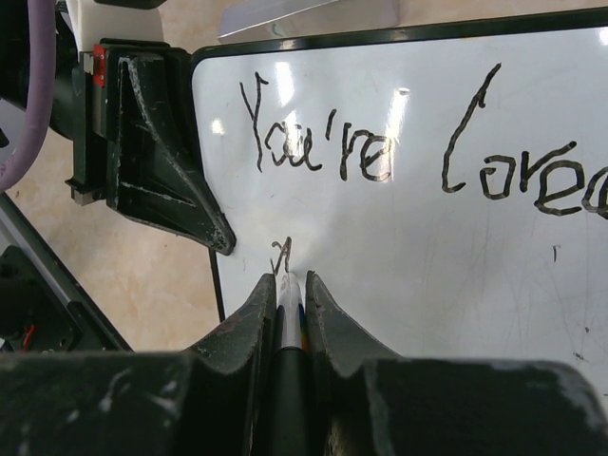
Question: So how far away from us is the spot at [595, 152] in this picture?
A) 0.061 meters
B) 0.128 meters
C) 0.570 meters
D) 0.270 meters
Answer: B) 0.128 meters

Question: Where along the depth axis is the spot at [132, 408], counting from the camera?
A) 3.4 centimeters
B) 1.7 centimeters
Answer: A) 3.4 centimeters

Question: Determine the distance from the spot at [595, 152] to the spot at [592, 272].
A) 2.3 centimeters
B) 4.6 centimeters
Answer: B) 4.6 centimeters

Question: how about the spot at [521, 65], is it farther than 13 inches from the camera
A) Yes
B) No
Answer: B) No

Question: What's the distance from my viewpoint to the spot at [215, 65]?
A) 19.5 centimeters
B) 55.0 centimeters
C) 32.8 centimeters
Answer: A) 19.5 centimeters

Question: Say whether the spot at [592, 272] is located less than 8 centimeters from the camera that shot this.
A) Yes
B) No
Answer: B) No

